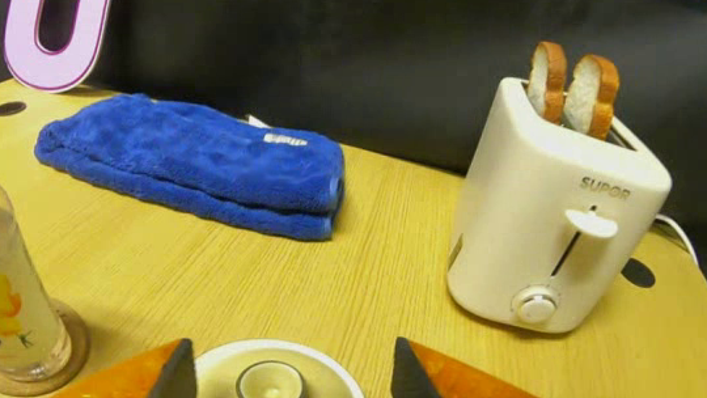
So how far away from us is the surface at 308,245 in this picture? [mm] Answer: about 377 mm
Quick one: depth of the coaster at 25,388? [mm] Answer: about 170 mm
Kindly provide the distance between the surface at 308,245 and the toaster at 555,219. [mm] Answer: about 216 mm
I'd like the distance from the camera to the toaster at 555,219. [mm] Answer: about 252 mm
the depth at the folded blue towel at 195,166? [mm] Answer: about 395 mm
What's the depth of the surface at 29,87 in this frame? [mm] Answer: about 535 mm
